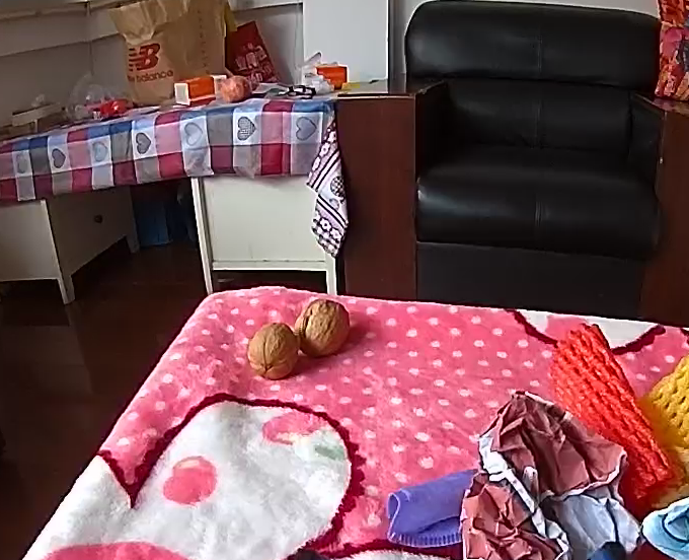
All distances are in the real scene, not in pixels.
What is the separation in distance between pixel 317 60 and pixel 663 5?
100.9 centimetres

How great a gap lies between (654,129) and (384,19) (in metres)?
0.959

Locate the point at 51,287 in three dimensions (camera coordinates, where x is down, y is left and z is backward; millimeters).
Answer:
(-15, 1017, -1997)

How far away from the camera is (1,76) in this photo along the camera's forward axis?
1.881 meters

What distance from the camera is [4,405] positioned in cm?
134.8

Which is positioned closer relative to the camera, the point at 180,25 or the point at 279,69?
the point at 180,25

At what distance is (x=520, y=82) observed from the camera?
1.740 meters

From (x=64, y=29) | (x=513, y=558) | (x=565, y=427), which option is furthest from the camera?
(x=64, y=29)

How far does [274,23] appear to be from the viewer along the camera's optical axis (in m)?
2.096

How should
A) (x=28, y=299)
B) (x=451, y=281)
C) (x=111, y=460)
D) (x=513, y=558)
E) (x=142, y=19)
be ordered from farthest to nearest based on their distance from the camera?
(x=28, y=299) > (x=142, y=19) > (x=451, y=281) > (x=111, y=460) > (x=513, y=558)

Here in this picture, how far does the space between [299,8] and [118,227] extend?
38.11 inches

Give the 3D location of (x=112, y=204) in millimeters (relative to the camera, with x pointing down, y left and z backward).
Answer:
(-283, 804, -2060)

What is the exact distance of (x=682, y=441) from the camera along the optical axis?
242mm

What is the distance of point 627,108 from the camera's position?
1603 mm

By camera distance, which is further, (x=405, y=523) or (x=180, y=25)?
(x=180, y=25)

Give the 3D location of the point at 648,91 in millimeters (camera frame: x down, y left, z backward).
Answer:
(-581, -843, -1605)

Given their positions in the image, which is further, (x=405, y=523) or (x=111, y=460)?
(x=111, y=460)

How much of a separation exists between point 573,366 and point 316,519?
0.142 m

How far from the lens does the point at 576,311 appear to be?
141.5cm

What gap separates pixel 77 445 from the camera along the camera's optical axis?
117.3 cm

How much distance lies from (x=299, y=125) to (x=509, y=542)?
1.354 m

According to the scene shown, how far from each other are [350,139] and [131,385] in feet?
2.452

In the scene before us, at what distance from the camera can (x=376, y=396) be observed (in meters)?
0.362
